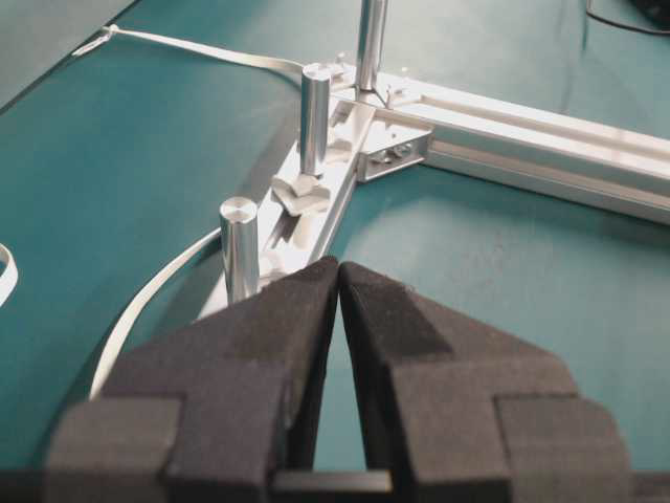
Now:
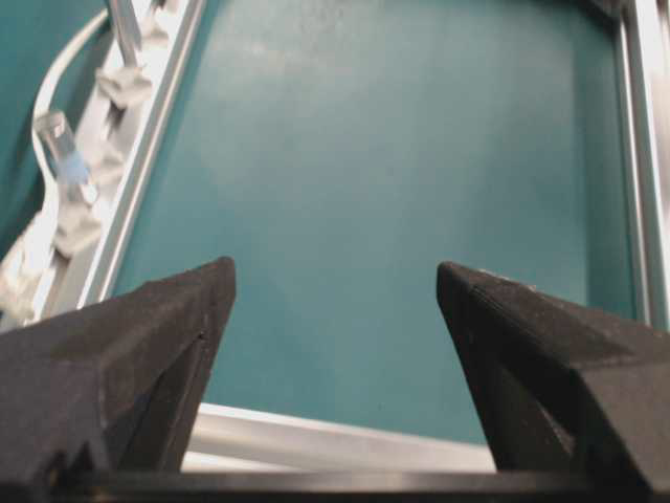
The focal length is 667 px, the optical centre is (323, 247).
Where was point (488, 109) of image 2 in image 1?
out of view
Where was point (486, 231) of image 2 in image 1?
out of view
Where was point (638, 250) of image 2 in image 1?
out of view
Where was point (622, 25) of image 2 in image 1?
out of view
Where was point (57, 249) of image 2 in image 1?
out of view
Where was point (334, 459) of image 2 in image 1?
out of view
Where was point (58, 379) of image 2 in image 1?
on the gripper
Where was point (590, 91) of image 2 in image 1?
out of view
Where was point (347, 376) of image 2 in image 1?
out of view
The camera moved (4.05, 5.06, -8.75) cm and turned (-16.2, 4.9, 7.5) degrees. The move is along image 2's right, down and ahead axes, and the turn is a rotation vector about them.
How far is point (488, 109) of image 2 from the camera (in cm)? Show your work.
Same point in image 1: out of view, so can't triangulate
Estimated depth: about 36.5 cm
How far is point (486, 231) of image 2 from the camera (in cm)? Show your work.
Same point in image 1: out of view, so can't triangulate
Estimated depth: about 32.9 cm
